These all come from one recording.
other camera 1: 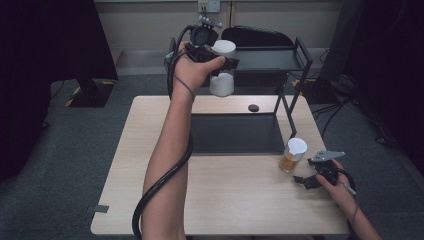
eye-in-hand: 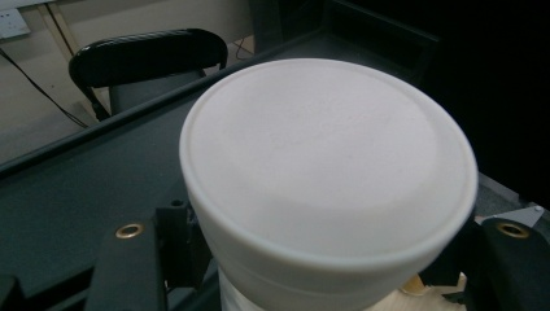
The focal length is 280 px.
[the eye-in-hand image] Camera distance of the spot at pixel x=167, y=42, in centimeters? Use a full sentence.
The spot at pixel x=167, y=42 lies at roughly 87 centimetres from the camera.
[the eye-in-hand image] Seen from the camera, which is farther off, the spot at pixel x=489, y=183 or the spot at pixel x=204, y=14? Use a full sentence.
Of the two, the spot at pixel x=489, y=183 and the spot at pixel x=204, y=14, the farther is the spot at pixel x=204, y=14.
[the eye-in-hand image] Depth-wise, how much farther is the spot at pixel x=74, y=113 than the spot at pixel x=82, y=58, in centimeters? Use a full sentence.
Compared with the spot at pixel x=82, y=58, the spot at pixel x=74, y=113 is farther from the lens by 101 centimetres.
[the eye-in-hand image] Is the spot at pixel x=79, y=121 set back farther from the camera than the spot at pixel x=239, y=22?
no
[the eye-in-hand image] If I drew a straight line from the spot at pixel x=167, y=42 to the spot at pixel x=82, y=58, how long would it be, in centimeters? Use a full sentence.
The spot at pixel x=167, y=42 and the spot at pixel x=82, y=58 sit about 26 centimetres from each other.
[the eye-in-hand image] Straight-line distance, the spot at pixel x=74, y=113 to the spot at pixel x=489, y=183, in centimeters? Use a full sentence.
The 3D distance between the spot at pixel x=74, y=113 and the spot at pixel x=489, y=183 comes to 222 centimetres.
